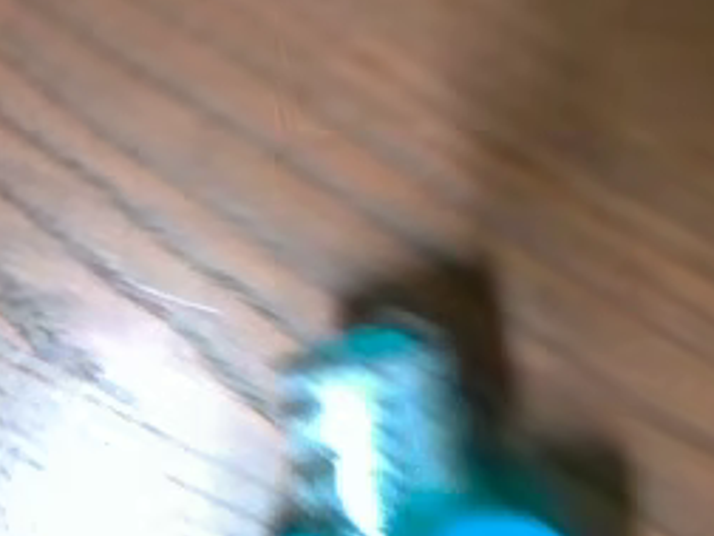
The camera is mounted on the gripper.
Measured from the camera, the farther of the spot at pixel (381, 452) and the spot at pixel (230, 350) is the spot at pixel (230, 350).
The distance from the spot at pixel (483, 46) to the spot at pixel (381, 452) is 0.08 meters.
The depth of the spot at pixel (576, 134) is 0.18 meters.
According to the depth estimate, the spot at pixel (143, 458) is 0.20 meters from the camera.
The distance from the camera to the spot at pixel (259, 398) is 0.19 meters.
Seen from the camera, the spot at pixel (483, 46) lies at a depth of 0.18 meters.
